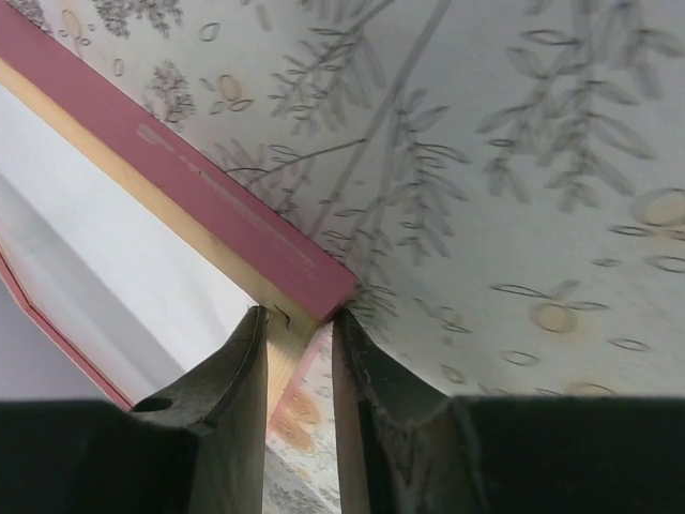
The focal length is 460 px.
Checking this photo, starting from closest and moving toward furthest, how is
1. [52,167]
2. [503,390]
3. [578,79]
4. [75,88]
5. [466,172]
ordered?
[578,79]
[466,172]
[503,390]
[75,88]
[52,167]

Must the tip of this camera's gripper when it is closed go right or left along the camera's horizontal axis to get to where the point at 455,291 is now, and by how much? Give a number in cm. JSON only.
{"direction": "right", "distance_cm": 4.0}

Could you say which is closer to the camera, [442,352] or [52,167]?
[442,352]

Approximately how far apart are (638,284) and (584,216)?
1.6 cm

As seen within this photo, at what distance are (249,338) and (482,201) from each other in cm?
6.1

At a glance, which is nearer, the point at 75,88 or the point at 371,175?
the point at 371,175

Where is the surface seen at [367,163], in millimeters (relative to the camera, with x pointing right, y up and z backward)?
(5, 21, -107)

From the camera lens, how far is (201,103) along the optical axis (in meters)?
0.128

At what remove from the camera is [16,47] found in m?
0.153

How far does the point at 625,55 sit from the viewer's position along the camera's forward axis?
0.068 meters

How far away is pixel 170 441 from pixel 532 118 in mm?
74

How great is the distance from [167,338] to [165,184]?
16.5cm

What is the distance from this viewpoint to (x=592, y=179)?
0.081 metres

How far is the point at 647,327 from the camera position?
0.091m

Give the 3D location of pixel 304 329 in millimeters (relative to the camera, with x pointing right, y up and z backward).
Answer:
(-11, -21, -136)

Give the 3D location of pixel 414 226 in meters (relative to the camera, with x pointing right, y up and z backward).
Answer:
(0.017, 0.007, -0.110)

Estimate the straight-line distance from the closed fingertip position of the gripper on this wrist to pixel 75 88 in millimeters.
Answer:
109

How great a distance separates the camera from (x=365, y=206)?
11.6 centimetres

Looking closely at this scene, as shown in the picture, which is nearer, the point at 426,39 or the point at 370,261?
the point at 426,39

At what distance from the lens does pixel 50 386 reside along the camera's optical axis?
563 mm

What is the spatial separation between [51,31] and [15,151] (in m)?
0.128

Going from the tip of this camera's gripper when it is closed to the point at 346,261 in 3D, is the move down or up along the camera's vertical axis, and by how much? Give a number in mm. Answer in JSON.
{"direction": "up", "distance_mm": 19}

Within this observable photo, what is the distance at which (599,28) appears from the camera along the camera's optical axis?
6.8 centimetres

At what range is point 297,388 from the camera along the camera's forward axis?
0.680 ft

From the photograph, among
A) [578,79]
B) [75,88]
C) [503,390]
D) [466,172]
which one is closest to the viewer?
[578,79]

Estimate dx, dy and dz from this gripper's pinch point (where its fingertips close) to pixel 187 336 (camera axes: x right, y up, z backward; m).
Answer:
(-0.074, -0.025, -0.105)

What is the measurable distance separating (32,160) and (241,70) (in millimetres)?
192
